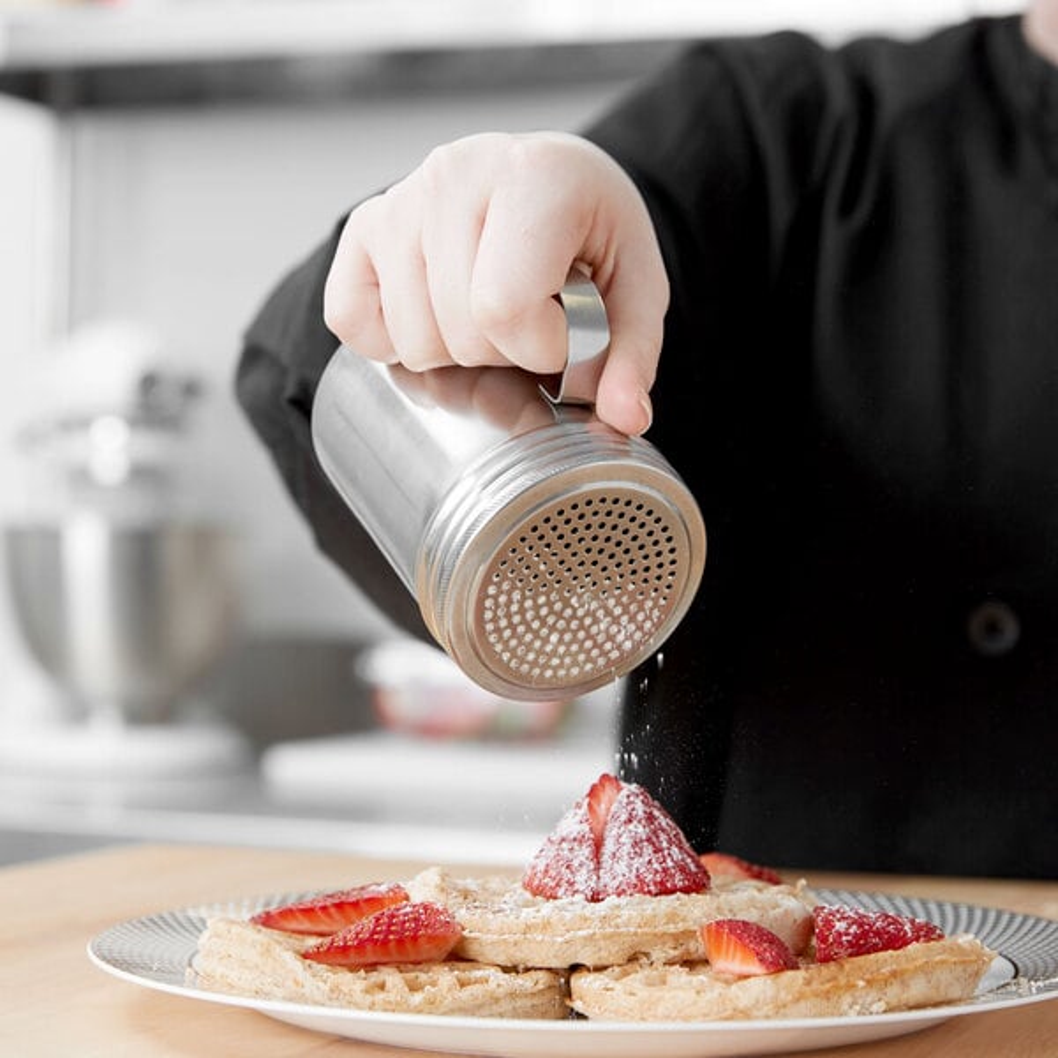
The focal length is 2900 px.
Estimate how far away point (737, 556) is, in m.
1.065
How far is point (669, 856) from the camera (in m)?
0.729
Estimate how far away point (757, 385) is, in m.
1.073
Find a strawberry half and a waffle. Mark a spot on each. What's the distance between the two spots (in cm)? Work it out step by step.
Strawberry half: at (614, 849), depth ≈ 73.3 cm
Waffle: at (785, 988), depth ≈ 66.5 cm
Offset in the image plane ≈ 4.5 cm
Depth offset = 73.3 − 66.5 = 6.8 cm
Distance = √(offset in the image plane² + depth offset²) = √(4.5² + 6.8²) = 8.2 cm
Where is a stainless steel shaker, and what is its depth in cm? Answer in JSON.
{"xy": [517, 512], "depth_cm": 69.8}
